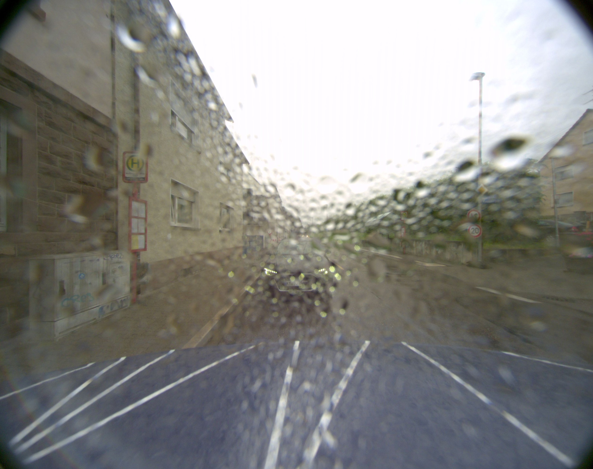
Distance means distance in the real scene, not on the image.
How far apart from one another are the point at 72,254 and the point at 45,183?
111 centimetres

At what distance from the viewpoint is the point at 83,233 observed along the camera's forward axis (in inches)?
140

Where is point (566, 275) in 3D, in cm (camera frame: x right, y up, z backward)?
(879, -125, -680)

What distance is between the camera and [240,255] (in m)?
13.5

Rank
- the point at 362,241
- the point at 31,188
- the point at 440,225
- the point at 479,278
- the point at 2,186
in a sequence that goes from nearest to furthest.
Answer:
the point at 2,186
the point at 31,188
the point at 479,278
the point at 440,225
the point at 362,241

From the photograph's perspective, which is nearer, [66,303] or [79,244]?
[66,303]

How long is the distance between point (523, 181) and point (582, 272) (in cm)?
473

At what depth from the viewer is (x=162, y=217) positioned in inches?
223

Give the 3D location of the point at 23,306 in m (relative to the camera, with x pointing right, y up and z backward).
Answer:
(-3.53, -0.90, -2.68)

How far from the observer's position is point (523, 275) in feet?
24.2

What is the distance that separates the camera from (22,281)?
2.68m

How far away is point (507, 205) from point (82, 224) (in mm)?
14589

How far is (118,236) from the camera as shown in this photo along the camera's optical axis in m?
4.23

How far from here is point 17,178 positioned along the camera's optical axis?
2728 mm

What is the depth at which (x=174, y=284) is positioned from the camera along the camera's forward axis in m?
6.12

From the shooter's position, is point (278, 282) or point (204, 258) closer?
point (278, 282)

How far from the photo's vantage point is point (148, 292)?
505 cm

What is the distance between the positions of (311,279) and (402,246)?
12254 mm

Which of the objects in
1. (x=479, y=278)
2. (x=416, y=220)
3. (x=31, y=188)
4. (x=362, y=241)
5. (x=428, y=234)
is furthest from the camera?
(x=362, y=241)

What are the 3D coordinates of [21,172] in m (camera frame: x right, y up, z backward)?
(-3.68, 0.86, -2.78)

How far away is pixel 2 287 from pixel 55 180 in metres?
1.60

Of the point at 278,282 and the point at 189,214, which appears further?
the point at 189,214

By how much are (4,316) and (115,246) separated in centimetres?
178
